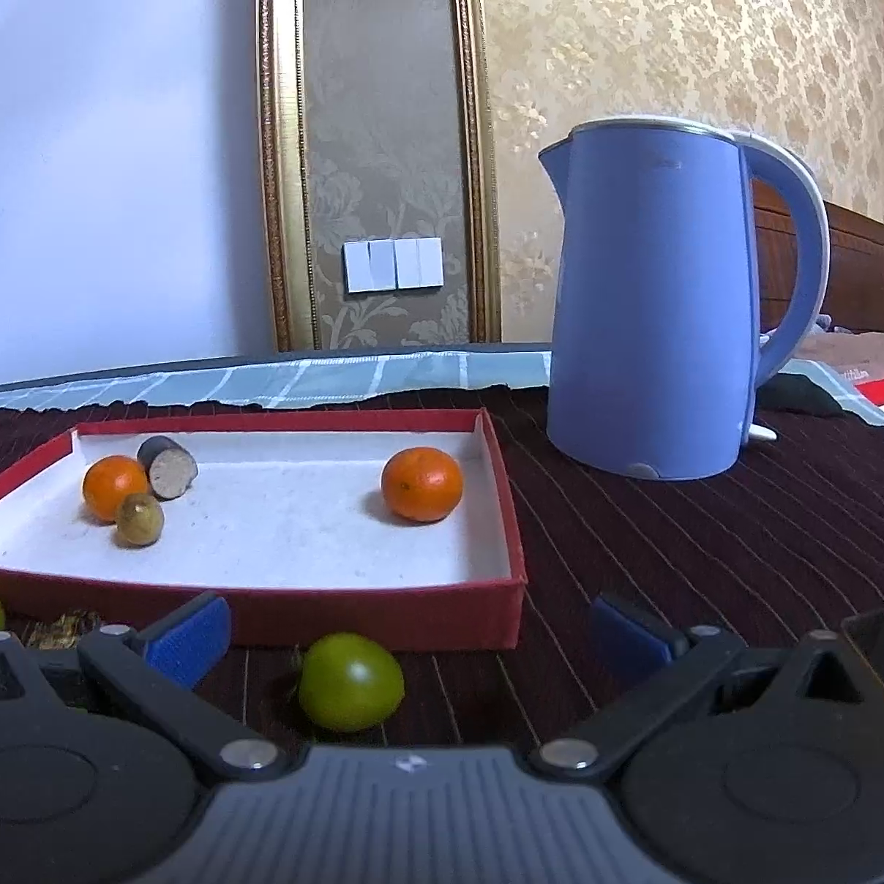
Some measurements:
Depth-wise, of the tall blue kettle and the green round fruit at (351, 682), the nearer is the green round fruit.
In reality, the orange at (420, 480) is 42 mm wide.
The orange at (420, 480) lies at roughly 278 mm from the camera.
